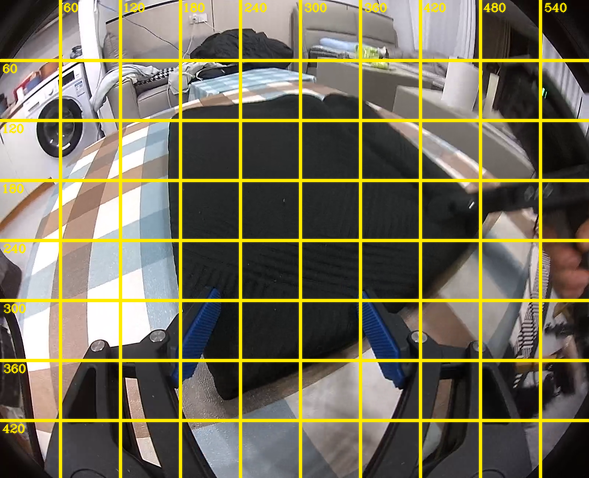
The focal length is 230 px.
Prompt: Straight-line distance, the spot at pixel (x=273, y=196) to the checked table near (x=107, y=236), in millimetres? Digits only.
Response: 179

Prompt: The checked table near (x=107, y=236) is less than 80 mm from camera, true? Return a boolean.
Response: False

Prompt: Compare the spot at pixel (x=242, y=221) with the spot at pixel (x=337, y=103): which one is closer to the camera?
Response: spot at pixel (x=242, y=221)

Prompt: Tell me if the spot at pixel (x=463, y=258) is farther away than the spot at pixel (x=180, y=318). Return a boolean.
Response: True

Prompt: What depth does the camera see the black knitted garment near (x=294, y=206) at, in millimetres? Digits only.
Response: 177

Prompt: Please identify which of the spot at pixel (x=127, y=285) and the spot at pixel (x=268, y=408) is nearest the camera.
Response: spot at pixel (x=268, y=408)

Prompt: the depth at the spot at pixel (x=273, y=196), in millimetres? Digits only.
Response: 184

